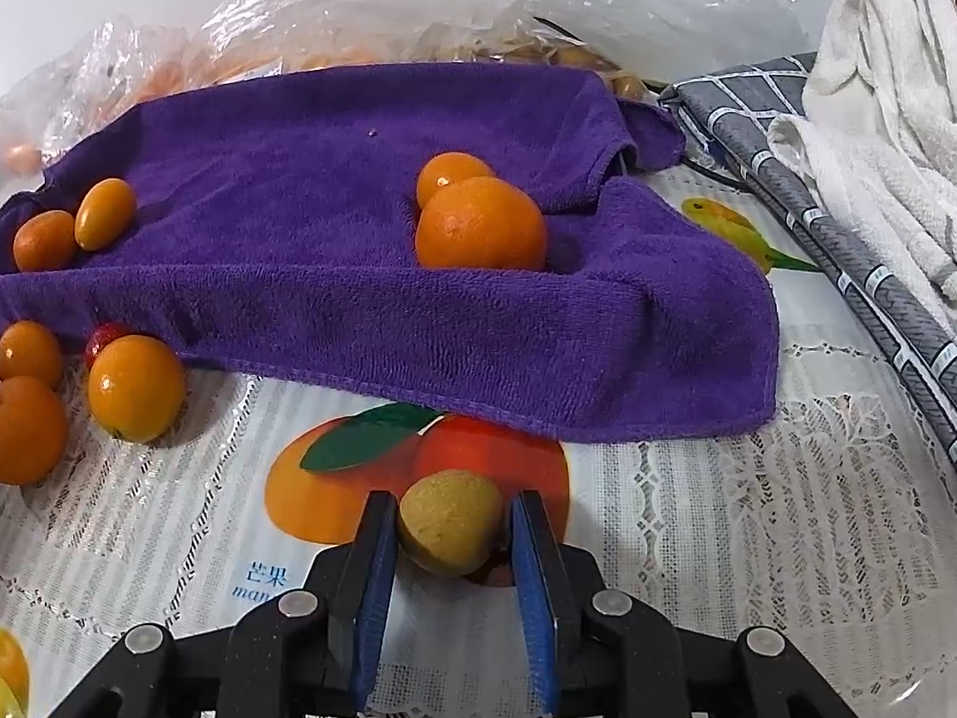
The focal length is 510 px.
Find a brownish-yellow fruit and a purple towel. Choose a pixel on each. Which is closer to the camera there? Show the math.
Brownish-yellow fruit: pixel (450, 514), depth ≈ 10.5 cm
Purple towel: pixel (266, 252), depth ≈ 20.1 cm
Compare the depths: 10.5 < 20.1
Closer to the camera: brownish-yellow fruit
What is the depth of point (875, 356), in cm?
15.3
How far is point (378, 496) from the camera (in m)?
0.111
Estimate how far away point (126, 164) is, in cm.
27.8
